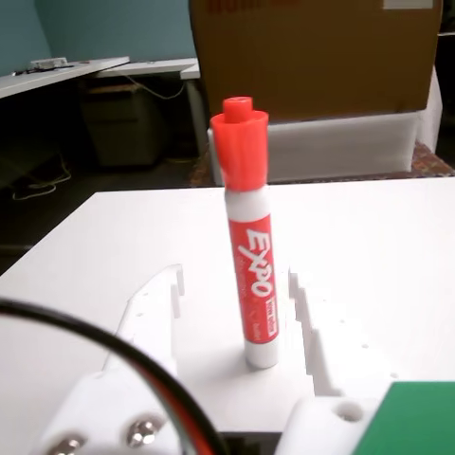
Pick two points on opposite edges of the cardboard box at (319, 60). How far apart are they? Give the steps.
True span ~ 39.1 cm
Edges: (199, 60), (433, 60)
Apparent span = 433 - 199 = 234 px
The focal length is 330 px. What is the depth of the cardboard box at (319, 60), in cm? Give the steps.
Depth = focal length * true span / apparent span = 330 * 39.1 / 234 = 55.1 cm
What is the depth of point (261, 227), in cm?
10.8
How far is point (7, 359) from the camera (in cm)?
16.9
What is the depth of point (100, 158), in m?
2.350
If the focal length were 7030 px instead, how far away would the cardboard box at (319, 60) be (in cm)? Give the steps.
Depth = focal length * true span / apparent span = 7030 * 39.1 / 234 = 1174.7 cm
